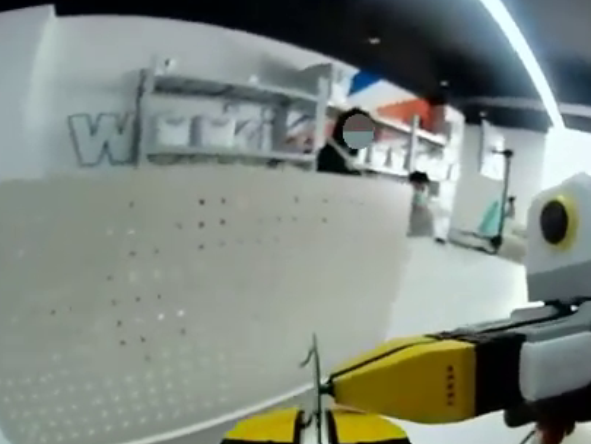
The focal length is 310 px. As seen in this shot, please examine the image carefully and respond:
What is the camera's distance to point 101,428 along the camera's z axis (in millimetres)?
280

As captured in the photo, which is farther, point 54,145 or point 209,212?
point 54,145

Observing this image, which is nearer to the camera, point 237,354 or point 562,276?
point 562,276

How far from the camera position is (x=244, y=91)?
2490 millimetres

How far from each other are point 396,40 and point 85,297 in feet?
11.732

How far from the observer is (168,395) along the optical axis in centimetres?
33.7

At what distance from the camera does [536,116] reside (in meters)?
3.919

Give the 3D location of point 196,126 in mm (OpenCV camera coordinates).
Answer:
(-722, -711, 2124)

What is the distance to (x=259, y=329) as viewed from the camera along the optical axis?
1.336 feet

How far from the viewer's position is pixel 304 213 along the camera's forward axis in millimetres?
416

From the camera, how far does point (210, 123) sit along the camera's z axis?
84.15 inches

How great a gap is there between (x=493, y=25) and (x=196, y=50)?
9.573 ft

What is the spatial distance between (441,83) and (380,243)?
4.223m

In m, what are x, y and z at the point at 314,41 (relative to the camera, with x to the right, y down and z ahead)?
(0.182, -1.988, 2.996)

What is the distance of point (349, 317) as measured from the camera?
52.1 centimetres

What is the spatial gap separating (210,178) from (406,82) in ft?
14.093

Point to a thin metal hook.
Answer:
[318,386]

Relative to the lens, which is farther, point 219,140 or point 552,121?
point 552,121
